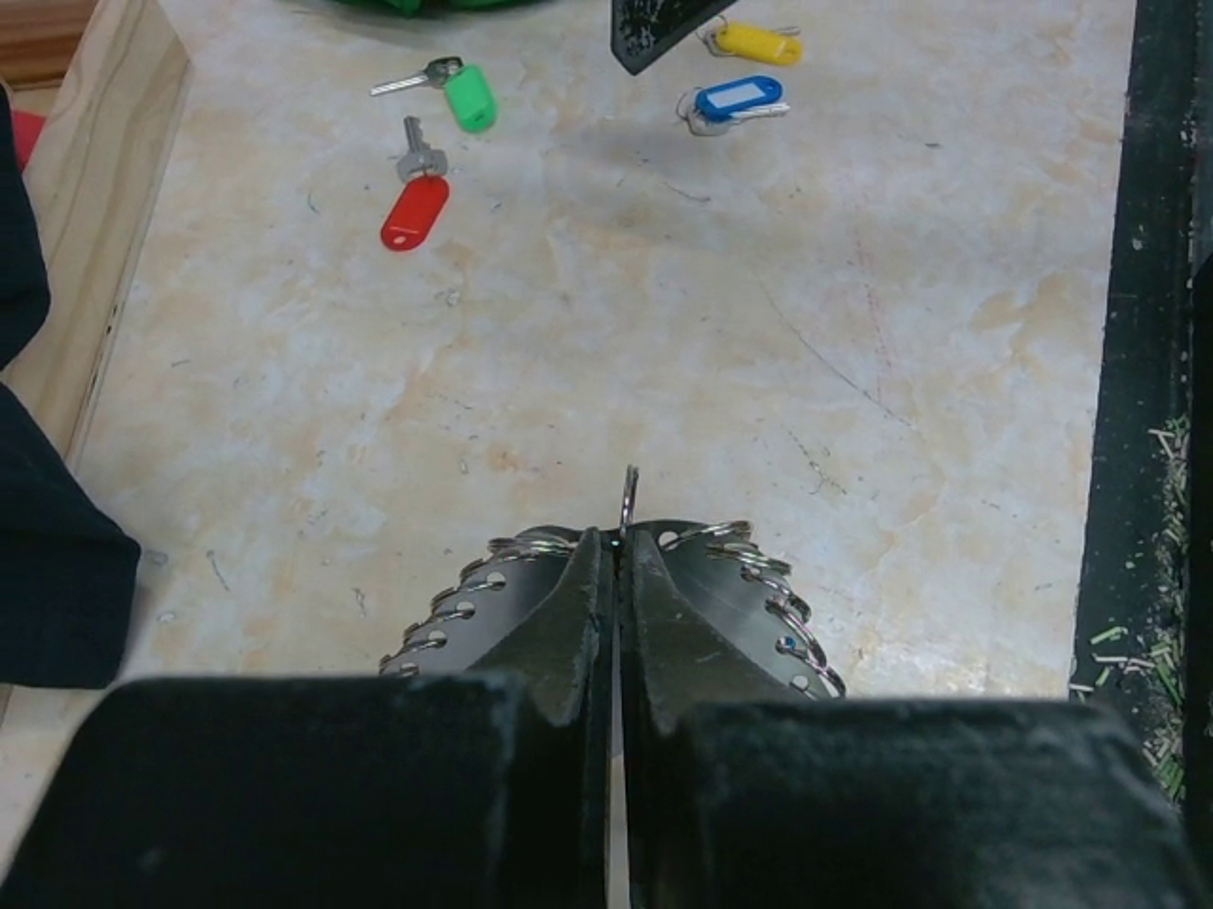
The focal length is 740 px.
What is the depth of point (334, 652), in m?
0.250
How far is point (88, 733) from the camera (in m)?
0.034
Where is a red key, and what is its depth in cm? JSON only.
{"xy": [419, 207], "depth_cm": 35.4}
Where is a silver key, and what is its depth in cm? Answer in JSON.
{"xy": [444, 67], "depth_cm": 40.9}
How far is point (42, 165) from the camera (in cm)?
30.1
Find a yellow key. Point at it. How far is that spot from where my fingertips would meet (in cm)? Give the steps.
Where the fingertips would meet: pixel (620, 551), depth ≈ 14.9 cm
Yellow key: pixel (740, 38), depth ≈ 40.6 cm
Ahead = object depth − fingertip depth = 40.6 − 14.9 = 25.7 cm
Right of the fingertips ≈ 6.8 cm
Down from the fingertips ≈ -25.0 cm
Distance = √(ahead² + right² + down²) = √(25.7² + 6.8² + (-25.0)²) = 36.5 cm
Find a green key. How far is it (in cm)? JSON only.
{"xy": [469, 95], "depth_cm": 38.7}
